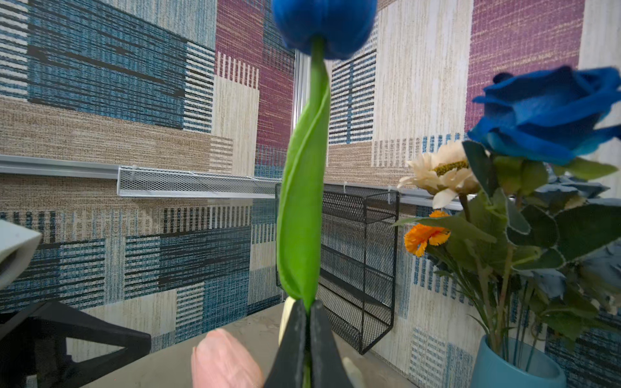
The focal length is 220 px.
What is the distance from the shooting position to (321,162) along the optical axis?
3.34 inches

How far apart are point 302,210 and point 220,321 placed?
749 mm

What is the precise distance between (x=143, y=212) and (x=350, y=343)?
58.5 cm

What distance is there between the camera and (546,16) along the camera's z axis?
0.336 metres

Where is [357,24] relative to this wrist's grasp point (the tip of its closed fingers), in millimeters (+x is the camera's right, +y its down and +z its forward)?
(19, -105, -18)

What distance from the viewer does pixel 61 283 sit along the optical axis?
1.486ft

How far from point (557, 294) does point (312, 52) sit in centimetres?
34.9

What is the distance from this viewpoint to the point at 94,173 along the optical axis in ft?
1.470

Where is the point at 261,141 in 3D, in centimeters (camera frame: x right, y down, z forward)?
(-15.1, -15.3, 72.3)

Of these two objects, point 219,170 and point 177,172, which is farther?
point 219,170

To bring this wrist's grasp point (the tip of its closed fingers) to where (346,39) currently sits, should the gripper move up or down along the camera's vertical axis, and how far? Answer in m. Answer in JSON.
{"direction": "up", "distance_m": 0.103}

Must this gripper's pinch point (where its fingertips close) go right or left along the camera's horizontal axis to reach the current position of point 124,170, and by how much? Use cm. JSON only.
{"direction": "left", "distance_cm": 37.8}

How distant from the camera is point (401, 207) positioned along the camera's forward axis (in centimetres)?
51.9

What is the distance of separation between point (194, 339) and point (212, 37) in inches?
29.50

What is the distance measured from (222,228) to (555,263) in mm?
670

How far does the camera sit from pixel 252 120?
0.695 meters

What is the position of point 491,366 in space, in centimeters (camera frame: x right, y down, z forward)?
(21.4, 19.0, 25.3)

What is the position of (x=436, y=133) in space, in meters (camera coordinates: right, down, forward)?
(0.271, -0.115, 0.459)

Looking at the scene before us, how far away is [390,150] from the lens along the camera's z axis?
0.536m

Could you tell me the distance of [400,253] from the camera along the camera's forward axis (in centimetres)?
52.8

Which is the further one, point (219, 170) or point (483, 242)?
point (219, 170)

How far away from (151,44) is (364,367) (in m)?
0.867

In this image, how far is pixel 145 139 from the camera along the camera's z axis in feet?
1.721

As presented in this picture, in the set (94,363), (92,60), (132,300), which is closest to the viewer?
(94,363)

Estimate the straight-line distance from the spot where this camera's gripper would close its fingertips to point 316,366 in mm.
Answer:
33

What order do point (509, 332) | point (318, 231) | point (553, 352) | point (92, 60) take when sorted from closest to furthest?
1. point (318, 231)
2. point (509, 332)
3. point (553, 352)
4. point (92, 60)

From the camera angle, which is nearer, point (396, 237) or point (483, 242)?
point (483, 242)
